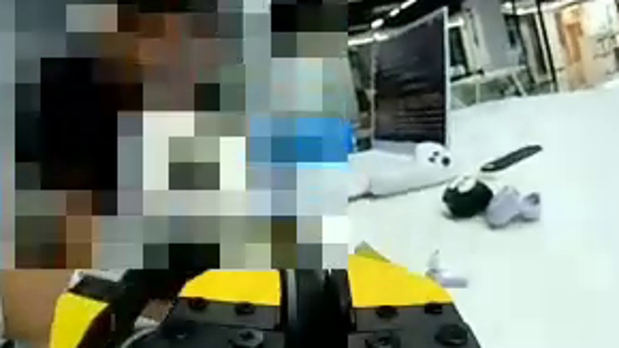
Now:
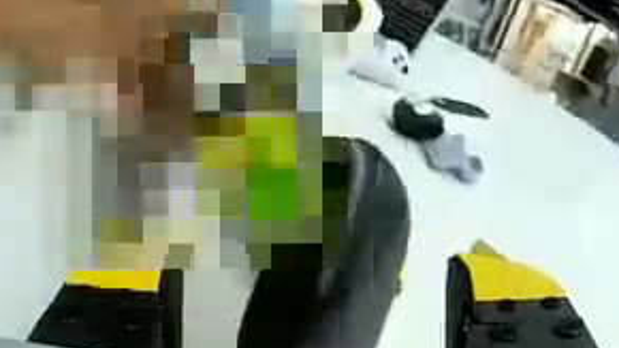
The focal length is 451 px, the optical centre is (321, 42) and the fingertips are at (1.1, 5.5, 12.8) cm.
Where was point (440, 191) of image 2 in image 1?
[510, 244]
